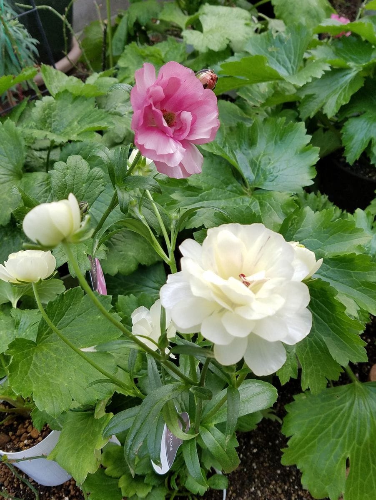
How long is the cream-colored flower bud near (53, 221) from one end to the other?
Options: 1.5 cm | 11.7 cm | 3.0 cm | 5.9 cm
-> 3.0 cm
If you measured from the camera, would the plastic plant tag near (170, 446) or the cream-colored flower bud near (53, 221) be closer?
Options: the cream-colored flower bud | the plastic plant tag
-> the cream-colored flower bud
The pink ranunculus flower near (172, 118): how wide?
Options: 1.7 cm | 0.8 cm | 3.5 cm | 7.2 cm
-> 7.2 cm
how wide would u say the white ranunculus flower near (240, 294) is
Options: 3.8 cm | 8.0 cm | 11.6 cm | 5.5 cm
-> 8.0 cm
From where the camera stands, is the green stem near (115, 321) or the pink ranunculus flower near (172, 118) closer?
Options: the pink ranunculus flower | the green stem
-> the green stem
